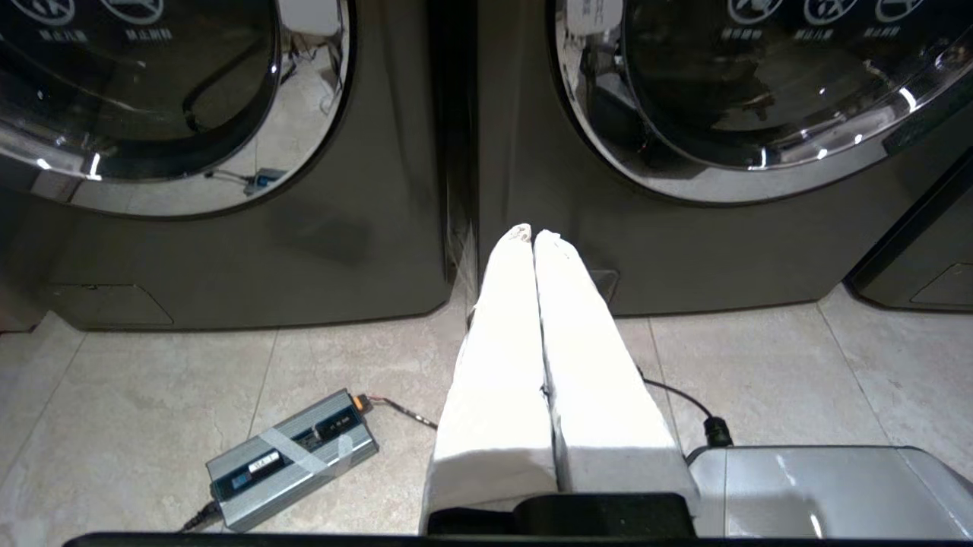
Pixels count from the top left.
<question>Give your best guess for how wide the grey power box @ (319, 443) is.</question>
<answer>Something like 10 cm.</answer>
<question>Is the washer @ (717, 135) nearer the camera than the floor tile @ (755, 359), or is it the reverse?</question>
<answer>The washer is nearer.</answer>
